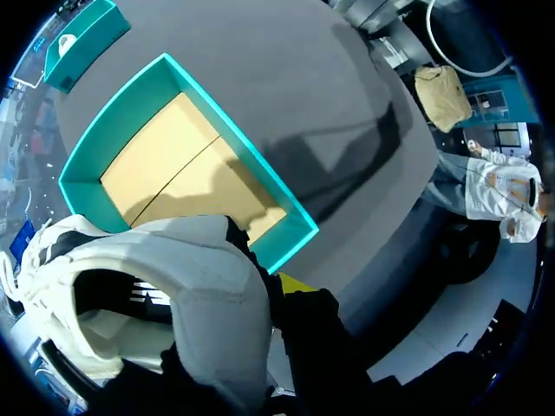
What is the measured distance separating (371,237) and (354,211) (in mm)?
103

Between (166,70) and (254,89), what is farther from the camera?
(254,89)

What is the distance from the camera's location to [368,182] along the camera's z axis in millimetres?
418

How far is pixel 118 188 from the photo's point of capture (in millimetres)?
299

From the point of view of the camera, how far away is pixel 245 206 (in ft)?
1.198

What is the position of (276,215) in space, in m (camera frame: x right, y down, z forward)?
(0.010, 0.017, 0.380)

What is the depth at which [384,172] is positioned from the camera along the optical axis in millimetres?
426

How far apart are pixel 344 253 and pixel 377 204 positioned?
0.524ft

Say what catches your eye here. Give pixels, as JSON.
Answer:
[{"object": "white shoe", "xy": [174, 287]}, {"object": "open teal box", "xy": [96, 139]}]

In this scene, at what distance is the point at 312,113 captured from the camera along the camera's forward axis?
0.368m

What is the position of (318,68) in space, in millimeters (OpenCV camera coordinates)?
(119, -349, 355)

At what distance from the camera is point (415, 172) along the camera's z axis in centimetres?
45.3

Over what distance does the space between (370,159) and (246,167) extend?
1.024ft

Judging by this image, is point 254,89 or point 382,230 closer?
point 254,89

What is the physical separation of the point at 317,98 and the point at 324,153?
13.7 centimetres

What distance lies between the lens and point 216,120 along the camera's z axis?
0.812ft

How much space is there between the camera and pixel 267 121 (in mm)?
353

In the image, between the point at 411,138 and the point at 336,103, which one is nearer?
the point at 336,103
